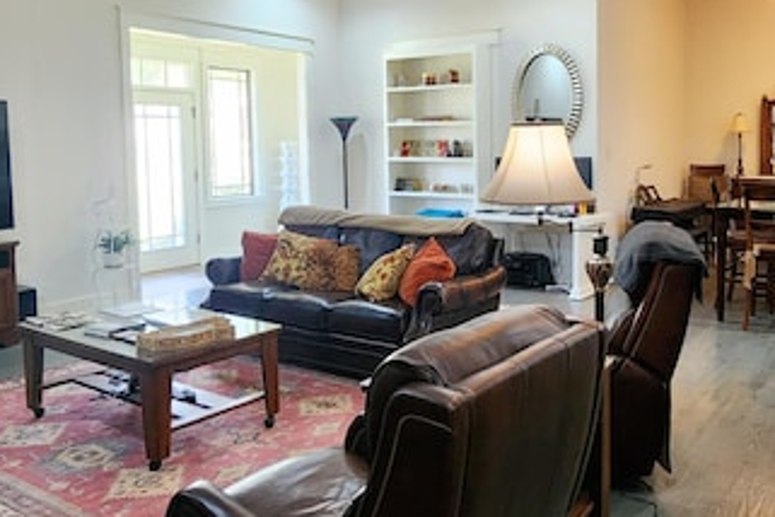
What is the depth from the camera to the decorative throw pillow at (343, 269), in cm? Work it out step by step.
Edge pixels: (346, 244), (345, 293)
Actual size parallel to the image plane ≈ 30.7 cm
Size in the image = √((346 − 345)² + (293 − 244)²) = 49 px
Focal length ≈ 740 px
Depth = focal length × actual size / size in the image = 740 × 30.7 / 49 = 463.6 cm
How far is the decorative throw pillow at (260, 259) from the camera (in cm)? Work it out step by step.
Edge pixels: (255, 230), (255, 281)
Actual size parallel to the image plane ≈ 33.9 cm
Size in the image = 281 − 230 = 51 px
Depth = focal length × actual size / size in the image = 740 × 33.9 / 51 = 491.9 cm
